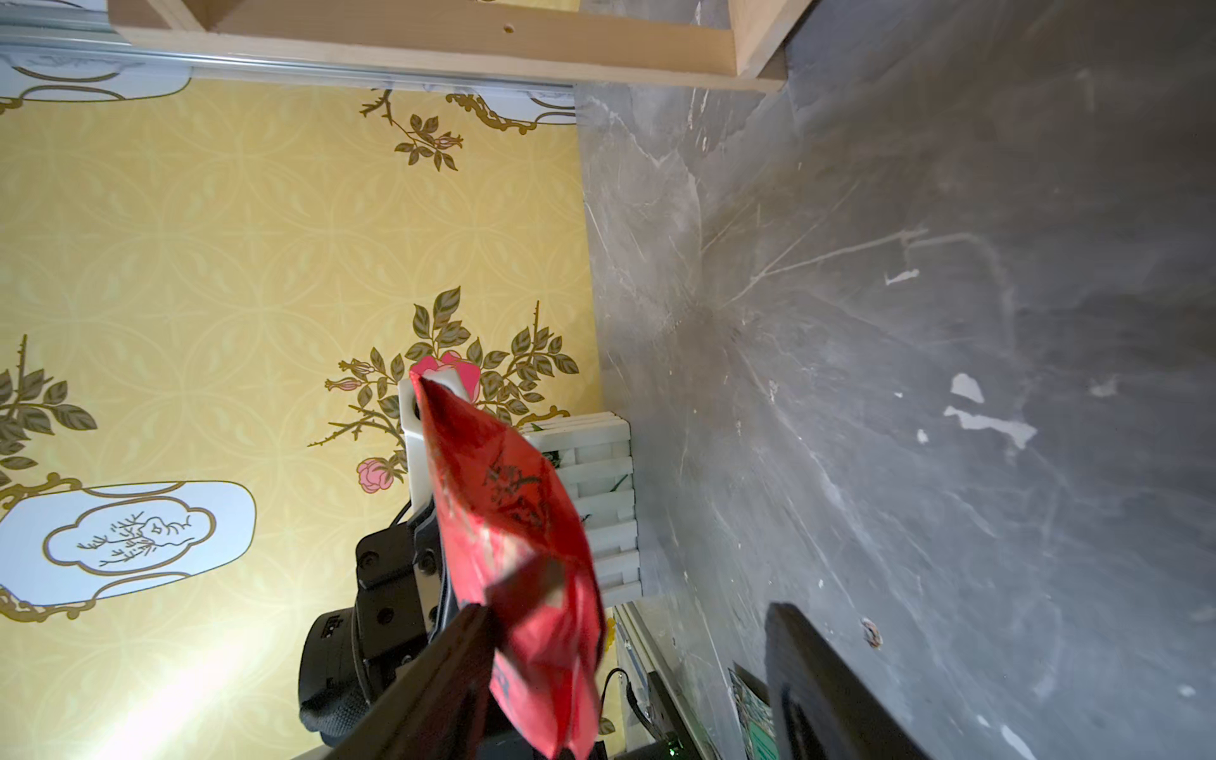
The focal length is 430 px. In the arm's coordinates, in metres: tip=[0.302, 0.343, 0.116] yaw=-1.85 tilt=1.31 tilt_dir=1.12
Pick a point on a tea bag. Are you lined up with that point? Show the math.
Tea bag: pixel (513, 527)
Spot straight below the gripper: (623, 625)
Offset right in the image: about -0.007 m
Offset up in the image: about 0.023 m
Image right, in the arm's axes = (cos(yaw), sin(yaw)) = (cos(-1.85), sin(-1.85)) = (-0.276, -0.961)
Image up, in the arm's axes = (-sin(yaw), cos(yaw)) = (0.961, -0.276)
Move = offset right * image right + offset up * image up = -0.007 * (-0.276, -0.961) + 0.023 * (0.961, -0.276) = (0.024, 0.000) m
Target = tip + move = (0.302, 0.343) + (0.024, 0.000) = (0.326, 0.343) m
Distance to move = sqrt(0.024^2 + 0.000^2) = 0.024 m
Lined up (within 0.02 m)? 0.024 >= 0.02, so no
